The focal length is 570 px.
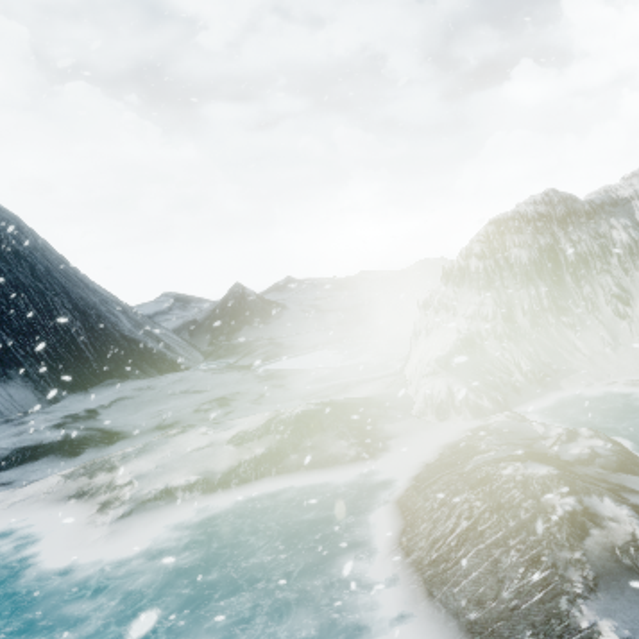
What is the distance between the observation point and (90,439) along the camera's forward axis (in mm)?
17625

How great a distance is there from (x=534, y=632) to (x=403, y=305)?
34948 mm

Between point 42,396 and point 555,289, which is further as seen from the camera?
point 42,396

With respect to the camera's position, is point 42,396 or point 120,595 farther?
point 42,396

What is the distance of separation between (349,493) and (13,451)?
34.5ft

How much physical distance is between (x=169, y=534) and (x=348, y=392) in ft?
25.7

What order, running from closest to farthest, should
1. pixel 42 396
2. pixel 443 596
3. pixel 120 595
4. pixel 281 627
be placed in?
pixel 443 596 → pixel 281 627 → pixel 120 595 → pixel 42 396

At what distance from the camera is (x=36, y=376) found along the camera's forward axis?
26319mm

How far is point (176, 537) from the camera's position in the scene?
1054cm

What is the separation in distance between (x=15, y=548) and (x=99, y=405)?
37.0ft

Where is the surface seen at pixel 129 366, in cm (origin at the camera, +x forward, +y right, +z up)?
(2973, -875, -212)

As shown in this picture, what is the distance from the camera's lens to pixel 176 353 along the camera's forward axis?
108 feet

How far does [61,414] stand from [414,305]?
73.9 ft

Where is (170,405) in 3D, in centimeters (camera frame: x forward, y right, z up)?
(2171, -499, -296)

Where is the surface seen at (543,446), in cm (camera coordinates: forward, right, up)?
(967, 396, -222)

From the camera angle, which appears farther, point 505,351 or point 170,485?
point 505,351

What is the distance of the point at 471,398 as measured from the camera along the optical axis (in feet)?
42.3

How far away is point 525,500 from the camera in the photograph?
6.90 metres

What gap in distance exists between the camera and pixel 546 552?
241 inches

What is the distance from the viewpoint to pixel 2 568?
36.5 ft

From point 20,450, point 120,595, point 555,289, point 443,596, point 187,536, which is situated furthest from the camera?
point 20,450

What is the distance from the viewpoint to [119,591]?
9295mm

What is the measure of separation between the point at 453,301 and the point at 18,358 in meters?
18.9
